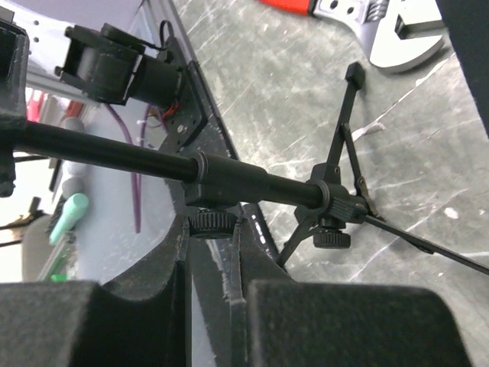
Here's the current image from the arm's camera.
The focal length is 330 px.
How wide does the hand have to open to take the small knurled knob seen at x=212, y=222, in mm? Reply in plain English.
The real-world width of the small knurled knob seen at x=212, y=222 is close to 12 millimeters.
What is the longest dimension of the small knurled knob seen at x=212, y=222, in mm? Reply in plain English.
The object referred to as the small knurled knob seen at x=212, y=222 is roughly 18 millimeters long.
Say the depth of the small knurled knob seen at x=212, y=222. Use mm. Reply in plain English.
In camera coordinates, the small knurled knob seen at x=212, y=222 has a depth of 132 millimeters.
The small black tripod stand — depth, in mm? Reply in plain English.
Along the camera's viewing axis, the small black tripod stand is 185 millimeters out.
